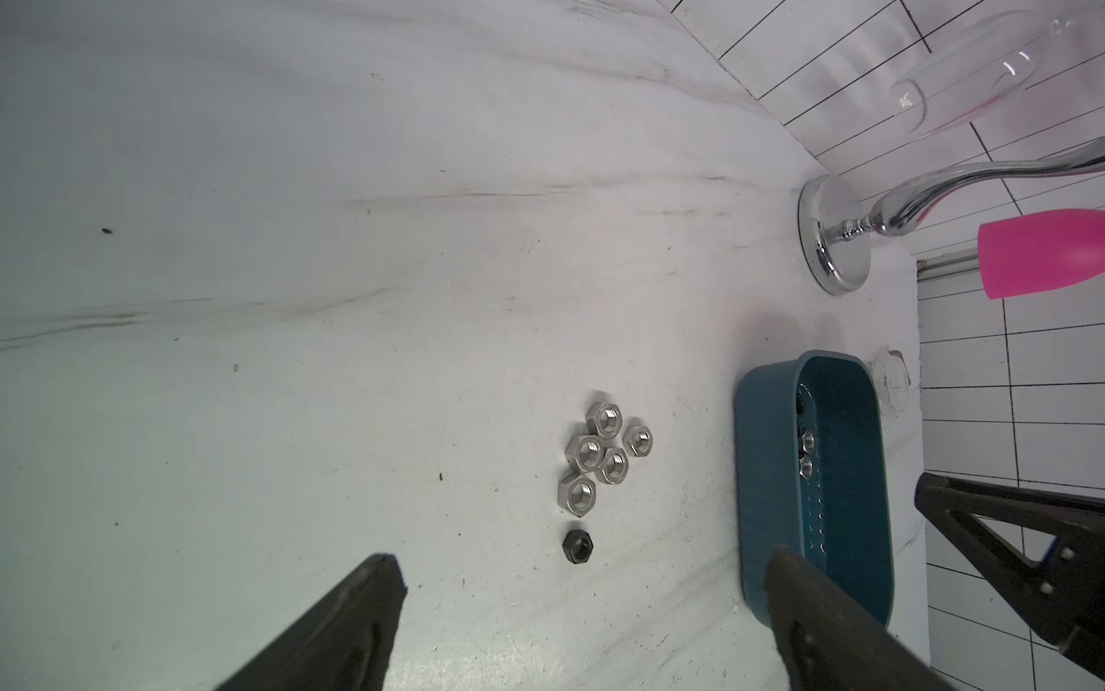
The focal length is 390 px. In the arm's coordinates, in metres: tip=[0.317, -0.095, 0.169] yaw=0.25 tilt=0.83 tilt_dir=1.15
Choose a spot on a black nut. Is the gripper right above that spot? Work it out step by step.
Black nut: at (577, 540)
Spot straight below the gripper: (414, 477)
Error right in the picture: about 0.107 m
Error up in the picture: about -0.047 m
Picture right, in the arm's axes = (cos(yaw), sin(yaw)) = (cos(0.25), sin(0.25)) = (0.969, 0.247)
Picture up, in the arm's axes = (-sin(yaw), cos(yaw)) = (-0.247, 0.969)
Move = error right * picture right + error up * picture up = 0.107 * (0.969, 0.247) + (-0.047) * (-0.247, 0.969) = (0.115, -0.019) m
Goal = tip + move = (0.317, -0.095) + (0.115, -0.019) = (0.432, -0.114) m
Distance to move = sqrt(0.115^2 + (-0.019)^2) = 0.117 m
Lined up (within 0.02 m)? 0.117 >= 0.02, so no
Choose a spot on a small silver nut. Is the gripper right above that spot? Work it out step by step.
Small silver nut: at (577, 485)
Spot straight below the gripper: (414, 477)
Error right in the picture: about 0.111 m
Error up in the picture: about -0.015 m
Picture right, in the arm's axes = (cos(yaw), sin(yaw)) = (cos(0.25), sin(0.25)) = (0.969, 0.247)
Picture up, in the arm's axes = (-sin(yaw), cos(yaw)) = (-0.247, 0.969)
Move = error right * picture right + error up * picture up = 0.111 * (0.969, 0.247) + (-0.015) * (-0.247, 0.969) = (0.111, 0.013) m
Goal = tip + move = (0.317, -0.095) + (0.111, 0.013) = (0.428, -0.082) m
Distance to move = sqrt(0.111^2 + 0.013^2) = 0.112 m
Lined up (within 0.02 m)? 0.112 >= 0.02, so no
